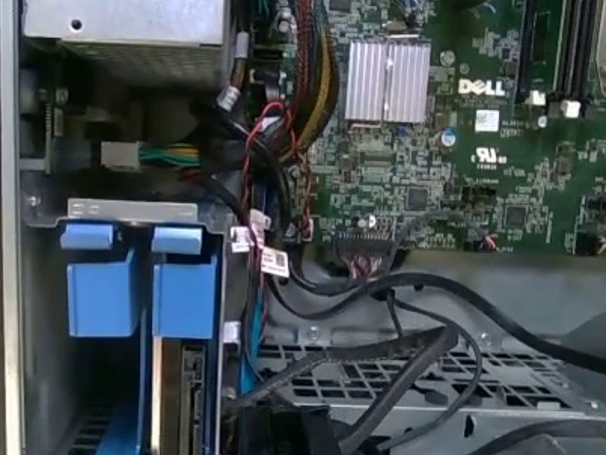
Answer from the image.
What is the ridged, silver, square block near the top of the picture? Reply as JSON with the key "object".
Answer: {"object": "heatsink"}
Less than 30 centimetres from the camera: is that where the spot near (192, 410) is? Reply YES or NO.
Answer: YES
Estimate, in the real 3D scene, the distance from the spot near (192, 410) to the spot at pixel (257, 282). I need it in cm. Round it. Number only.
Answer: 8
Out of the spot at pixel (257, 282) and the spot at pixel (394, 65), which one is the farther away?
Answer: spot at pixel (394, 65)
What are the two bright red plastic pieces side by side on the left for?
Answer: They're blue, not red; they look like drive caddies.
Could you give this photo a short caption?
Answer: Inside an open Dell computer
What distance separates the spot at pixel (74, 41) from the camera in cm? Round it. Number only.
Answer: 18
